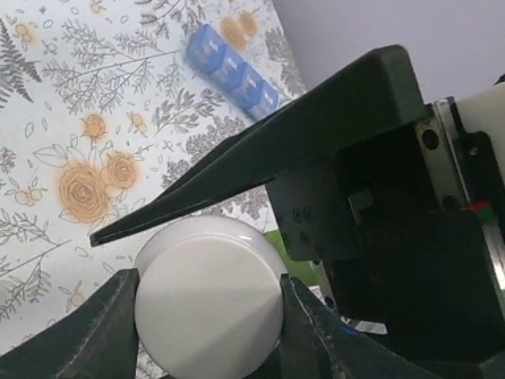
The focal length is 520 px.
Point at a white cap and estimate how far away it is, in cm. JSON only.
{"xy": [206, 316], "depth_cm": 13.1}
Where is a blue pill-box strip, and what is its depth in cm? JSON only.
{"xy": [232, 69], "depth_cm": 50.4}
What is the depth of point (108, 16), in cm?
43.0
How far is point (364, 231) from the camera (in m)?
0.18
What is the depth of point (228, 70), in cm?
50.2
